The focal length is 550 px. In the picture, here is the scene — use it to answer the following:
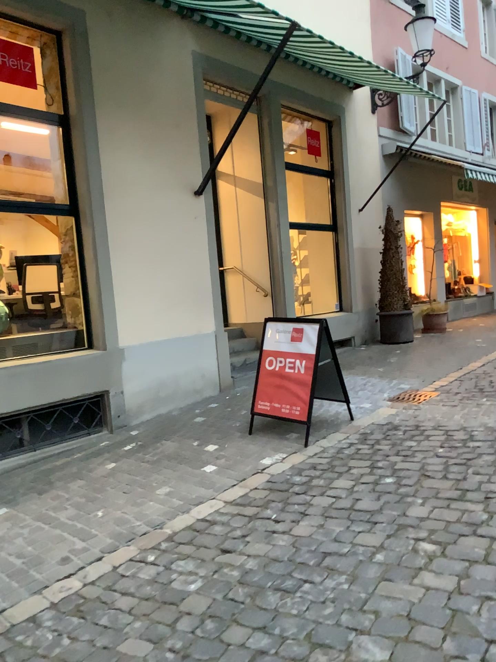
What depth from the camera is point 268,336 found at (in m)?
4.85

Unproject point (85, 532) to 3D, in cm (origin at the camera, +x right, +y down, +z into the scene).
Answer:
(-97, 125, 329)

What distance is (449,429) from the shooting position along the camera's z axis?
4301mm

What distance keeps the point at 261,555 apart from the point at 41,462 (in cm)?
247

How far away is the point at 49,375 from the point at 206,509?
2.15 meters

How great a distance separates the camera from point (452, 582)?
2.28 metres

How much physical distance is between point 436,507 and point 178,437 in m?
2.49

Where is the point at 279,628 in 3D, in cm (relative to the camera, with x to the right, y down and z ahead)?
(13, 120, 215)

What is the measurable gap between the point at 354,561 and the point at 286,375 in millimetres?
2231

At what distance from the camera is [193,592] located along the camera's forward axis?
2520 millimetres

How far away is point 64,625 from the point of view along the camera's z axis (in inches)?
95.4

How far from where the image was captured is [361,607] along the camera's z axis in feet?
7.22

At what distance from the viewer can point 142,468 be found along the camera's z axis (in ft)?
13.9

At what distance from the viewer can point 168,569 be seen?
9.09 ft

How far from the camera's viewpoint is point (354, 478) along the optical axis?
3600 mm

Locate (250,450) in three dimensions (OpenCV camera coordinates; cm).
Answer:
(3, 102, 445)
